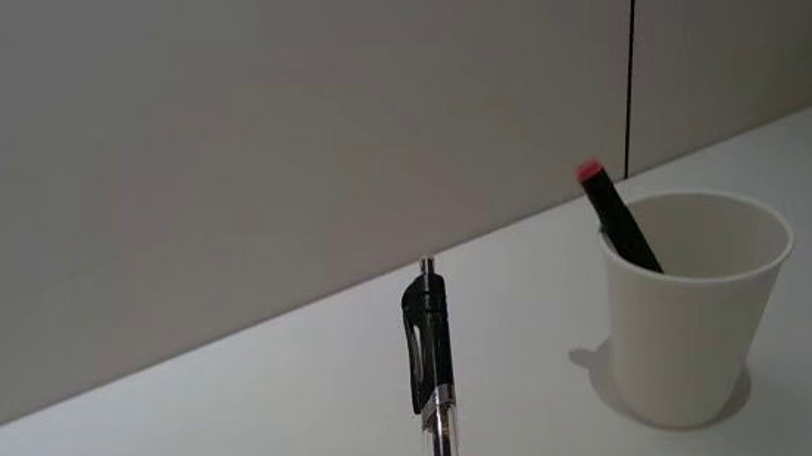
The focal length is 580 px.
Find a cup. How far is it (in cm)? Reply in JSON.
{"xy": [686, 322], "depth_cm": 26.8}
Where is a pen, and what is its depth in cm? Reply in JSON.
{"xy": [617, 219], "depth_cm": 28.5}
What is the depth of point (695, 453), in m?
0.310
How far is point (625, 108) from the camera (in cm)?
53.8
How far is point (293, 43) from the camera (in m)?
0.383
